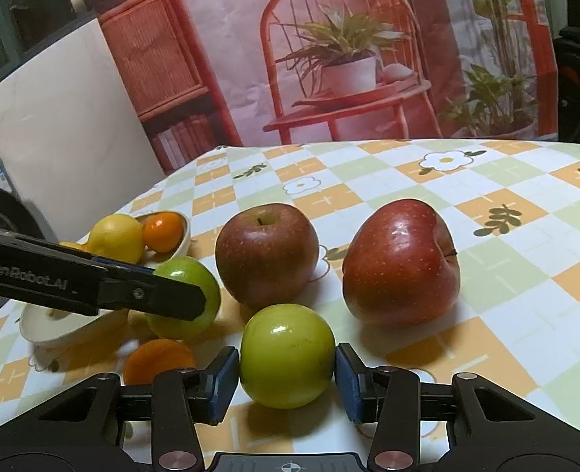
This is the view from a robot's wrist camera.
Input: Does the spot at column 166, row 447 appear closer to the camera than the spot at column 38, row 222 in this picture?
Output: yes
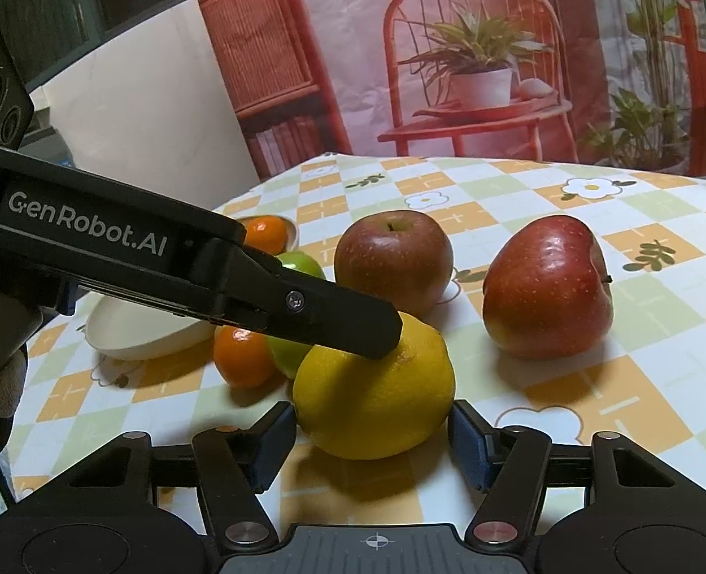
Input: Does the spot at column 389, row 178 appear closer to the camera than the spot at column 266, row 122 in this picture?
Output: yes
